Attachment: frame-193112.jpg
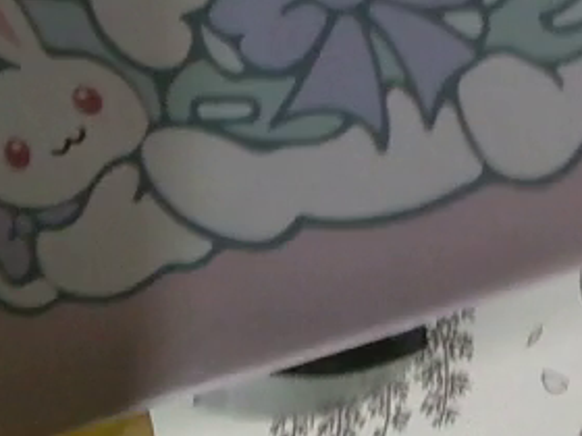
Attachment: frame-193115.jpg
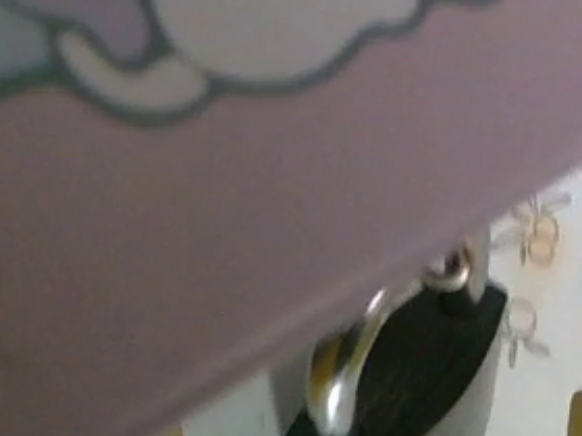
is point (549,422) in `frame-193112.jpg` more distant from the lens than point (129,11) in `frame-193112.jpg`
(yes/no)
Yes.

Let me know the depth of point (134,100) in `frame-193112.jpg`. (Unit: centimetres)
About 6.3 centimeters.

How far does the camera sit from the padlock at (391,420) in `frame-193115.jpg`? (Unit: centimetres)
About 9.5 centimeters.

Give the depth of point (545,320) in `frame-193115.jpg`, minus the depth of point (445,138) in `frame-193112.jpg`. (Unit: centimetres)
6.6 centimeters.

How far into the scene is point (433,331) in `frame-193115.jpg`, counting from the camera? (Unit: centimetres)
About 9.9 centimeters.

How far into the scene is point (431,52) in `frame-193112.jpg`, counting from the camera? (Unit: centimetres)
About 6.3 centimeters.

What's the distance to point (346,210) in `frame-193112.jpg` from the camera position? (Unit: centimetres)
About 6.5 centimeters.

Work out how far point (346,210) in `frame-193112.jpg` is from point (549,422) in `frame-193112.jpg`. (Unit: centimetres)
About 10.1 centimeters.

